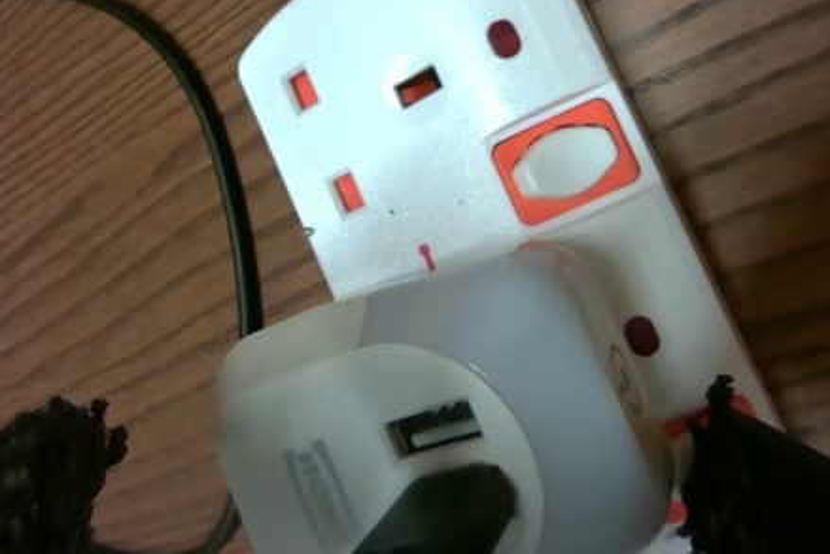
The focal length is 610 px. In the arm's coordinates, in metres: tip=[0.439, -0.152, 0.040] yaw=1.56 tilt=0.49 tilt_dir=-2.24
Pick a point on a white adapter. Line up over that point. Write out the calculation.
White adapter: pixel (452, 131)
Going straight down, the gripper lands at: (401, 436)
Gap right in the image: about -0.001 m
Gap up in the image: about 0.047 m
Image right, in the arm's axes = (cos(yaw), sin(yaw)) = (cos(1.56), sin(1.56)) = (0.011, 1.000)
Image up, in the arm's axes = (-sin(yaw), cos(yaw)) = (-1.000, 0.011)
Move = gap right * image right + gap up * image up = -0.001 * (0.011, 1.000) + 0.047 * (-1.000, 0.011) = (-0.047, 0.000) m
New position = tip + move = (0.439, -0.152) + (-0.047, 0.000) = (0.392, -0.152) m
Length of the move = sqrt((-0.047)^2 + 0.000^2) = 0.047 m
Lined up to begin with (within 0.02 m)? 0.047 >= 0.02, so no
